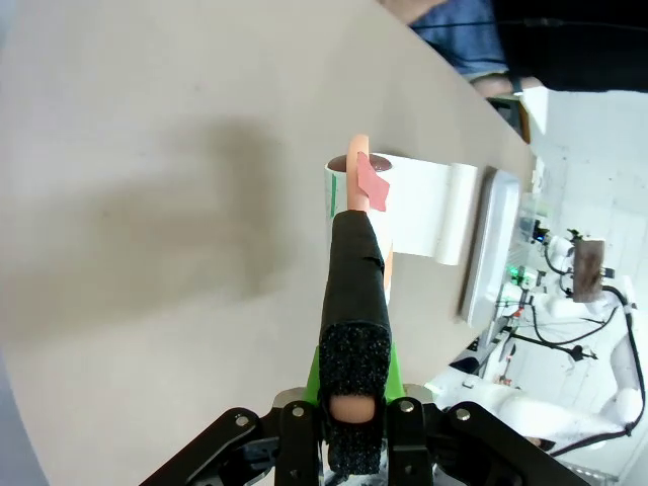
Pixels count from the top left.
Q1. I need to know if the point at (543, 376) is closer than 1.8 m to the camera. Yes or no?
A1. No.

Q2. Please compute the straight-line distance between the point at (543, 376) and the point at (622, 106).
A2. 290.7 cm.

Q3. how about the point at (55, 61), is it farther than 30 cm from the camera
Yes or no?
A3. No.

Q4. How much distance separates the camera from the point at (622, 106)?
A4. 249.3 cm.

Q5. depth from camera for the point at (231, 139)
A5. 23.7 cm.

